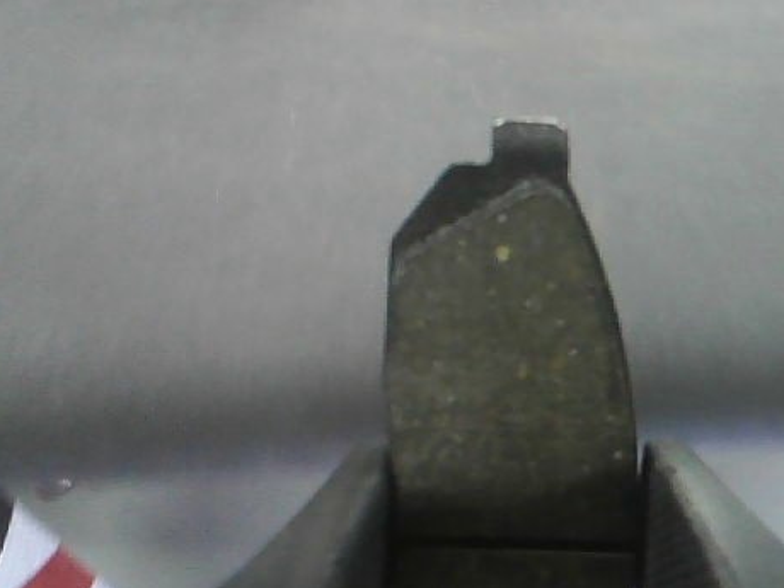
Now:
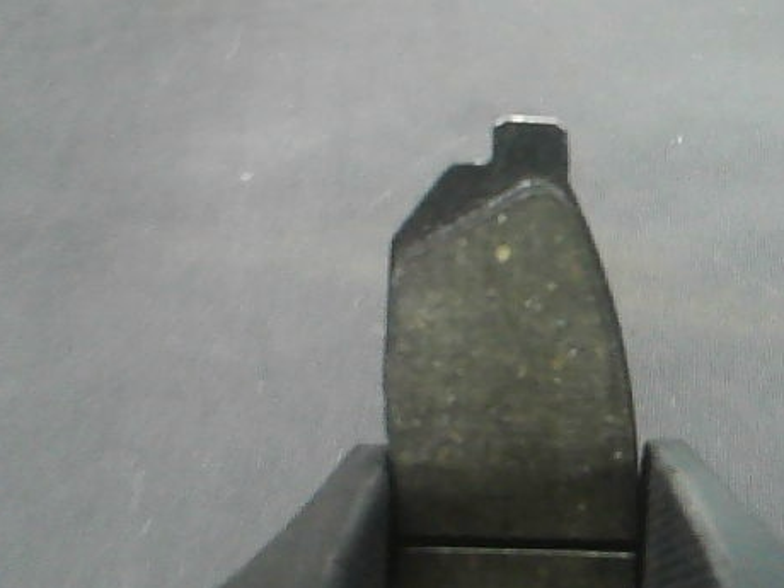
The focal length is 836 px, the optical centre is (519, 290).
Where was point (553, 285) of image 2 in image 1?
moved
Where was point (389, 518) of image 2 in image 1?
on the gripper
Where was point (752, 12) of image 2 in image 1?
out of view
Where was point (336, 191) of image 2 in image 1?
out of view
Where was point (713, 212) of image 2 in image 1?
[675, 16]
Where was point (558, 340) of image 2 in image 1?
moved
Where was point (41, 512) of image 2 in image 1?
[238, 125]
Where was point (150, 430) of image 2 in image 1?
[299, 96]
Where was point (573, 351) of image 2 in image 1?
moved
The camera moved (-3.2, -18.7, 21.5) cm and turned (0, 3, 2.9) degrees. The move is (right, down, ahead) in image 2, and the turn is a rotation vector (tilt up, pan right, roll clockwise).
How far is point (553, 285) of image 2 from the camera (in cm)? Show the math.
Match in image 1: it moved, so can't triangulate
Depth by eye ~ 12.0 cm
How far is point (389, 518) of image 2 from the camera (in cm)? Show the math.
Match in image 1: it moves with the camera, so can't triangulate
Depth by eye ~ 11.3 cm
